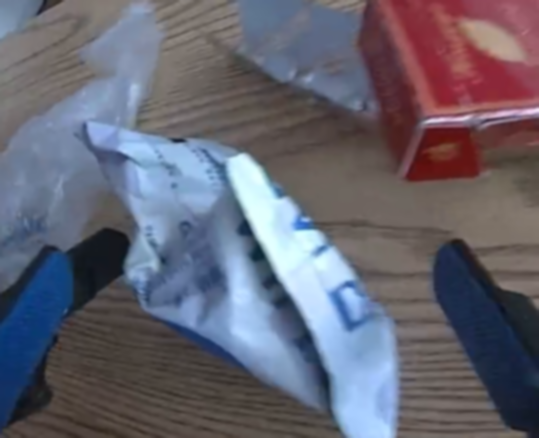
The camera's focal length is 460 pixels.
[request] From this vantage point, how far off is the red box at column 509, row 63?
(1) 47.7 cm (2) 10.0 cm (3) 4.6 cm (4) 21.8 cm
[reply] (2) 10.0 cm
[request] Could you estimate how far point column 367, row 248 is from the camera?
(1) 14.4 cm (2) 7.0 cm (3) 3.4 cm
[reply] (1) 14.4 cm
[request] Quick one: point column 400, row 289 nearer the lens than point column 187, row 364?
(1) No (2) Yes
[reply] (2) Yes
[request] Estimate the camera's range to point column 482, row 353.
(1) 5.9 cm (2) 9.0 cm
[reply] (2) 9.0 cm
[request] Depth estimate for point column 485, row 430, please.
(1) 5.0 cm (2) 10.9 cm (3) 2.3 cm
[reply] (2) 10.9 cm
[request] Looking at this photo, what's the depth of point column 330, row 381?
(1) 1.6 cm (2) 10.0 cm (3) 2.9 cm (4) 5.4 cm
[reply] (2) 10.0 cm
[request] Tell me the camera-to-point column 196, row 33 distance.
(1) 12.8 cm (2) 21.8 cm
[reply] (2) 21.8 cm
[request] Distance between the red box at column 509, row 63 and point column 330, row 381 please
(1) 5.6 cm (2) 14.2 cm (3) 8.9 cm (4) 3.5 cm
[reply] (3) 8.9 cm
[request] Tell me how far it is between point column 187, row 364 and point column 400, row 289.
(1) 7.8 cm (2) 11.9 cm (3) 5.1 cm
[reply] (1) 7.8 cm
